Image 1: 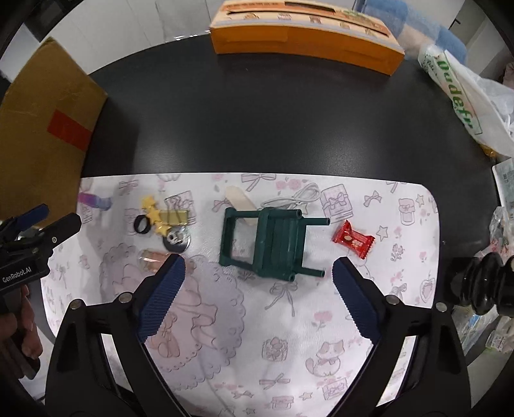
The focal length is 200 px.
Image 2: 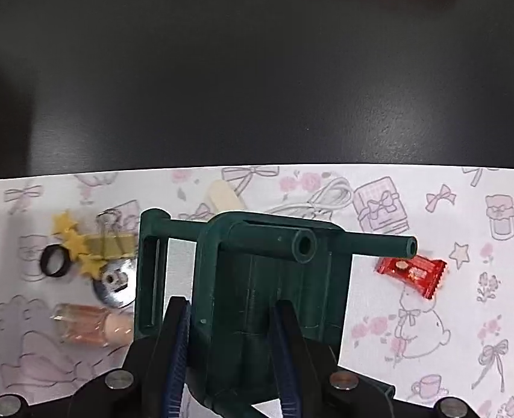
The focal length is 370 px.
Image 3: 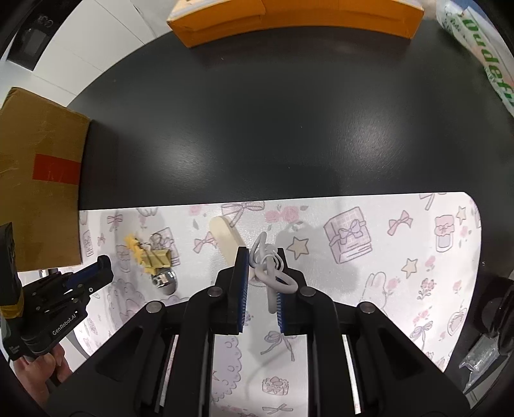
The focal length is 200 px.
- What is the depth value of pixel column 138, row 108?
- 9.1 in
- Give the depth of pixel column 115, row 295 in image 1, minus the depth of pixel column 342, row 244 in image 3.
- 2.3 in
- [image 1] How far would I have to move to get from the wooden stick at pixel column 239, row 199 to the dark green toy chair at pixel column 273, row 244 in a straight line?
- 2.9 in
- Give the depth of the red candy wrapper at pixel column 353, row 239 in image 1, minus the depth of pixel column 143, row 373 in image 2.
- 4.9 in
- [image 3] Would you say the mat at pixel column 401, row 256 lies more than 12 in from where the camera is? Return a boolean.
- False
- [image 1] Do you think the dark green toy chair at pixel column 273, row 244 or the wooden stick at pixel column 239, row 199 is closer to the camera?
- The dark green toy chair
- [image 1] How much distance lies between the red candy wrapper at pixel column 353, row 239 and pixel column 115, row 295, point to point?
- 13.1 in
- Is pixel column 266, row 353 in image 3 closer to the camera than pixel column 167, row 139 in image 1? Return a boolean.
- True
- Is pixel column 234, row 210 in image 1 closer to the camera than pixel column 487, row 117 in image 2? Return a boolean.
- True
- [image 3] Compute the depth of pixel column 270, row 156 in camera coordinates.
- 7.0 in
